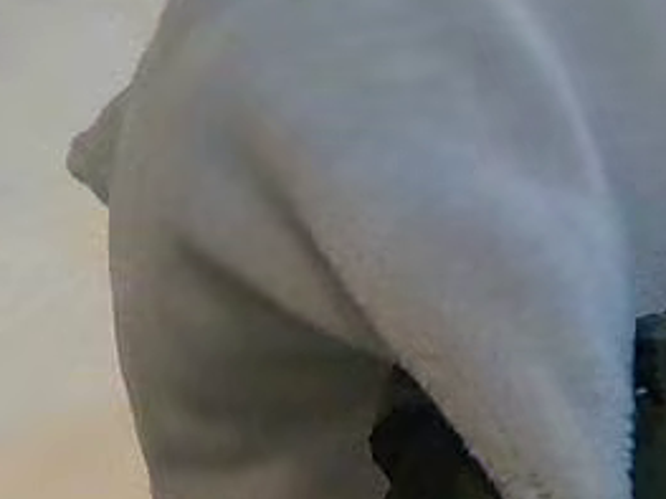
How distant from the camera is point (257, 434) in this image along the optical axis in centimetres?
12.6

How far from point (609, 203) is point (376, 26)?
34 mm

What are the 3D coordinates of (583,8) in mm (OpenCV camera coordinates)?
(28, -26, 113)

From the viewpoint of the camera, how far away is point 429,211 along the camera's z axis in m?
0.08

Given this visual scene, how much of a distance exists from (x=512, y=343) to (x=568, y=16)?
0.182ft

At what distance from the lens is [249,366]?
0.375ft

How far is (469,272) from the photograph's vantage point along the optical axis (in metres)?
0.07

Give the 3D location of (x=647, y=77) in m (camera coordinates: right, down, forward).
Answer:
(0.033, -0.018, 0.108)

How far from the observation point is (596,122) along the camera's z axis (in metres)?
0.10

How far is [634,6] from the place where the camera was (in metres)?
0.12

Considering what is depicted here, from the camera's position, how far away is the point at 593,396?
6.5cm

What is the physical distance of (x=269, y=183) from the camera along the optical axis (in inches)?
3.75

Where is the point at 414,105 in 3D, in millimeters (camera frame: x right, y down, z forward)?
(7, -12, 92)

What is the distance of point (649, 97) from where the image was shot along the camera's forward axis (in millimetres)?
107
